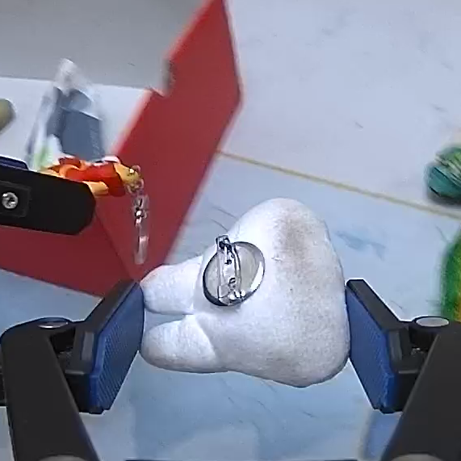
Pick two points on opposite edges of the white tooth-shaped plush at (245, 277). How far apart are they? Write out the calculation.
Real size ≈ 3.9 cm
Endpoints: (244, 375), (246, 212)
Size in pixels = √((246 - 244)² + (375 - 212)²) = 163 px
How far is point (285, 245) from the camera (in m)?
0.136
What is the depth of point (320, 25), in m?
0.562
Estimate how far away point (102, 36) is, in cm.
49.6
